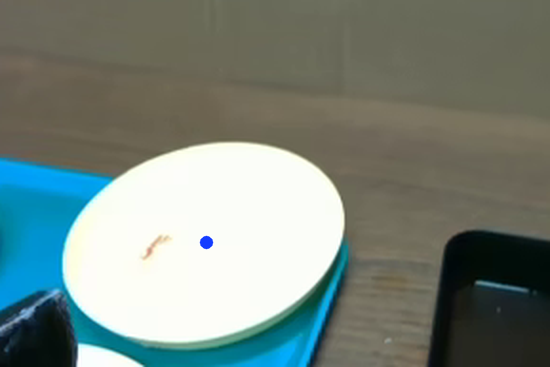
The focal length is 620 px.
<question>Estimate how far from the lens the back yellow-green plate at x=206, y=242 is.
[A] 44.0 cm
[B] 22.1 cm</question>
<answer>A</answer>
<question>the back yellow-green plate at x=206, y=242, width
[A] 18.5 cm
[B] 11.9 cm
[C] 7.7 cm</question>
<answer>A</answer>
